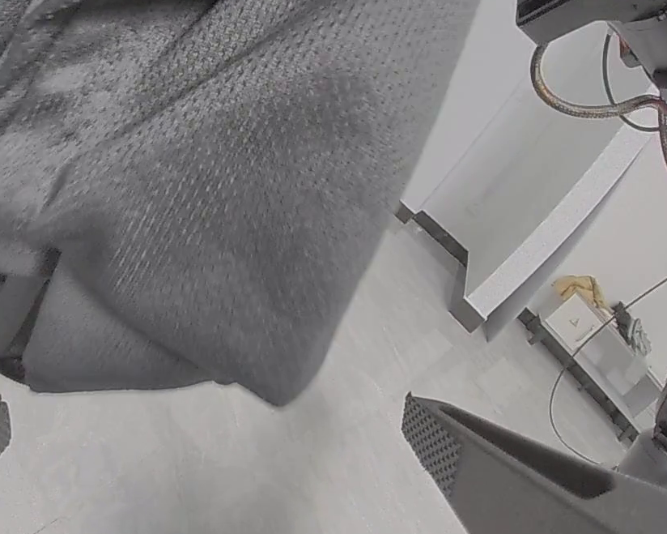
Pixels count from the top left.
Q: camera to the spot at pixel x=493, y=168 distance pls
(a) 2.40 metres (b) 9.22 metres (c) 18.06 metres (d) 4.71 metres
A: (a)
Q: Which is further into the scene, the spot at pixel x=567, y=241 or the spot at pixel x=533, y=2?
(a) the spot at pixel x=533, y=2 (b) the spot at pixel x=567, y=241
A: (b)
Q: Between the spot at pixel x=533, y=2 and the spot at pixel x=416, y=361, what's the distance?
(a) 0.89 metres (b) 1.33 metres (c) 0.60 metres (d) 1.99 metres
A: (b)
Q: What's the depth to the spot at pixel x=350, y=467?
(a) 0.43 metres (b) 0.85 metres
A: (b)
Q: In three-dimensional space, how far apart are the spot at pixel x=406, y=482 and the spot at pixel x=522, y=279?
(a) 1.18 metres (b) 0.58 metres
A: (a)
